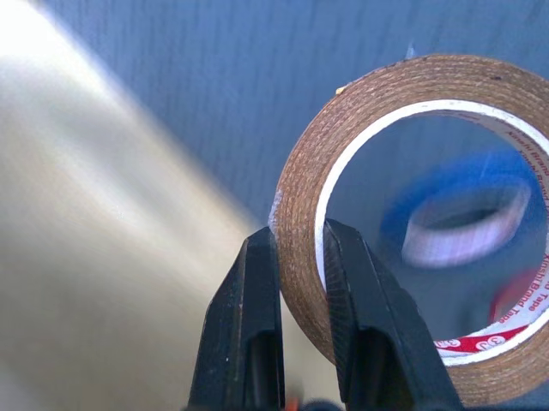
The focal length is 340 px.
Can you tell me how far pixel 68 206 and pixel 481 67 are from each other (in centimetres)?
29.8

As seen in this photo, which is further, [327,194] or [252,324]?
[327,194]

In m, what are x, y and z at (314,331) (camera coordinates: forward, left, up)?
(0.094, -0.012, -0.035)

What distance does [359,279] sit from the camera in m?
0.07

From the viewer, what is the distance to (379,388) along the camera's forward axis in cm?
6.3

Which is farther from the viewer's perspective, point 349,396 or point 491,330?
point 491,330

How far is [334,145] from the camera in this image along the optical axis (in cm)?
9.6

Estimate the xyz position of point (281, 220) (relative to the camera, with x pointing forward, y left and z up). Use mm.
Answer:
(95, -3, -4)

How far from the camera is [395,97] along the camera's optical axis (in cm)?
9.5

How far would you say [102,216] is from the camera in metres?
0.29

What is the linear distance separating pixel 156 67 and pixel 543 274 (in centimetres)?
33.1

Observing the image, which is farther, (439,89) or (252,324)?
(439,89)

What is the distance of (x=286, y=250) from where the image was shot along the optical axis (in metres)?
0.09

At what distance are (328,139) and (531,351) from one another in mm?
83

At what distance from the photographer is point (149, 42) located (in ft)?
1.02

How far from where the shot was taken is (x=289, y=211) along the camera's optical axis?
0.311 feet

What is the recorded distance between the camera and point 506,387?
0.09m

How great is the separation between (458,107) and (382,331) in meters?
0.07

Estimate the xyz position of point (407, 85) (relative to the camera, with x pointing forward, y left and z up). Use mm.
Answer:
(95, -39, 34)

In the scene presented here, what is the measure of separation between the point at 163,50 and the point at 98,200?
0.493 feet
